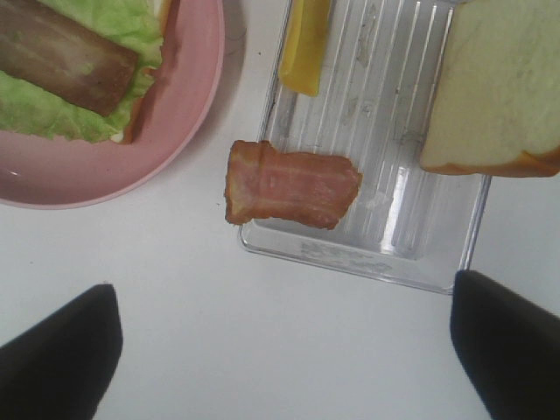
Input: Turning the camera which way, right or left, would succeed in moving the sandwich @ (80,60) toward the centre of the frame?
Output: Left
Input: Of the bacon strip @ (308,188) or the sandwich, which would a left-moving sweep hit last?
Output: The sandwich
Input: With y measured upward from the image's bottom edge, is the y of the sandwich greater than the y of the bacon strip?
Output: Yes
